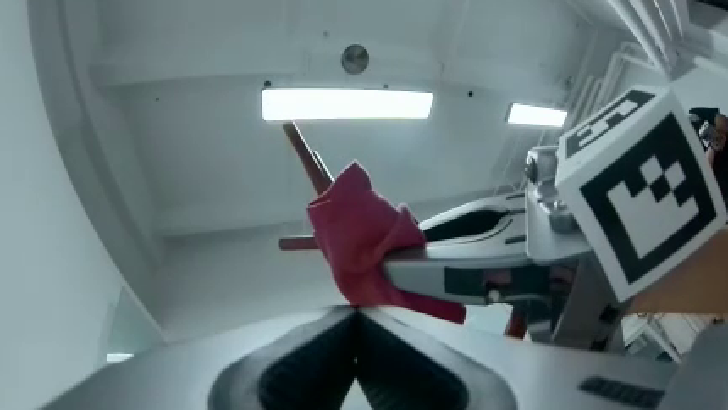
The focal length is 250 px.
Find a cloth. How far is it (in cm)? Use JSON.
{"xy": [356, 226], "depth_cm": 17.0}
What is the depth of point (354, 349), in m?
0.096
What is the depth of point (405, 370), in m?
0.072
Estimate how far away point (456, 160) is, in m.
2.603
